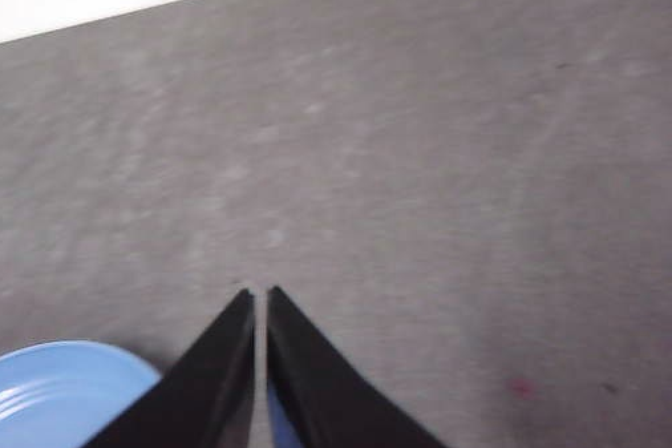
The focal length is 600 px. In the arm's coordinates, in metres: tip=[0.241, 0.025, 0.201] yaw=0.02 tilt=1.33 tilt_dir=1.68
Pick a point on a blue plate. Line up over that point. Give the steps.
Blue plate: at (29, 406)
Going straight down, the gripper lands: below the picture
Error right in the picture ≈ -0.191 m
Error up in the picture ≈ 0.113 m
Picture right, in the arm's axes = (cos(yaw), sin(yaw)) = (cos(0.02), sin(0.02)) = (1.000, 0.020)
Picture up, in the arm's axes = (-sin(yaw), cos(yaw)) = (-0.020, 1.000)
Move = error right * picture right + error up * picture up = -0.191 * (1.000, 0.020) + 0.113 * (-0.020, 1.000) = (-0.193, 0.109) m
Goal = tip + move = (0.241, 0.025) + (-0.193, 0.109) = (0.048, 0.134) m
Length of the move = sqrt((-0.193)^2 + 0.109^2) = 0.222 m
Lined up before the move (within 0.02 m)? 0.222 >= 0.02, so no
